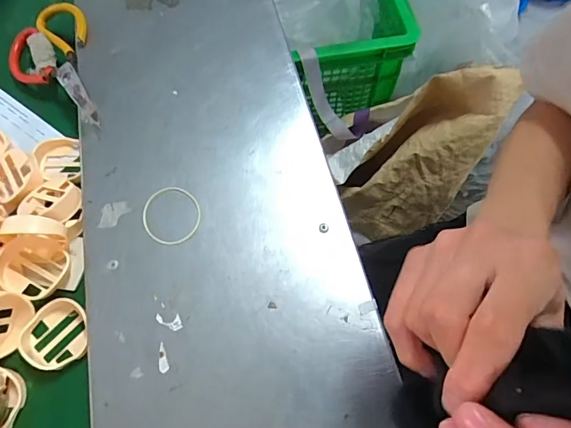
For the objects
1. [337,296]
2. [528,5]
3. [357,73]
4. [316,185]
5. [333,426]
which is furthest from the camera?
[528,5]

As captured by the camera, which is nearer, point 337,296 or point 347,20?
point 337,296

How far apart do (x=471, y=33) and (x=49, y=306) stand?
31.79 inches

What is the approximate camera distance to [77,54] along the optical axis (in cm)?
47.7

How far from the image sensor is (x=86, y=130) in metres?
0.43

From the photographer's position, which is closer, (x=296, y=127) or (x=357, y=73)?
(x=296, y=127)

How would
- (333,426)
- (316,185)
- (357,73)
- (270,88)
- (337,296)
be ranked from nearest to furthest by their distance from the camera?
(333,426), (337,296), (316,185), (270,88), (357,73)

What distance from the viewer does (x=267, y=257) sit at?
0.38m

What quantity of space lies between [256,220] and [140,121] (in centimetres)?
16.7

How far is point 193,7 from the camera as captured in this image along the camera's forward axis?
508 millimetres

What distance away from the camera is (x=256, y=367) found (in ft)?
1.11

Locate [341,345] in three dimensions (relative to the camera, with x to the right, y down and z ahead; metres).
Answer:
(0.045, 0.107, 0.342)

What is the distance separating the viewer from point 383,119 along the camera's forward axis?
2.651 ft

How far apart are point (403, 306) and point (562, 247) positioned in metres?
0.27

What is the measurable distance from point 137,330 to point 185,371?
2.09 inches

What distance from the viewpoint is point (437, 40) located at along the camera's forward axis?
2.651ft

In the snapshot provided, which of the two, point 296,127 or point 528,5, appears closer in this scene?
point 296,127

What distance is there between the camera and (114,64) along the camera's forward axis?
466 mm

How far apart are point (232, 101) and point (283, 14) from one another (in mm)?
246

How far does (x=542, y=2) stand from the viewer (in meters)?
1.47

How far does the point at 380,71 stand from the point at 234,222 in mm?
535

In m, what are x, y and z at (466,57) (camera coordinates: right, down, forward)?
(0.372, -0.322, 0.868)

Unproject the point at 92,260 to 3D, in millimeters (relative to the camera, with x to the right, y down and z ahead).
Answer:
(-174, 42, 381)
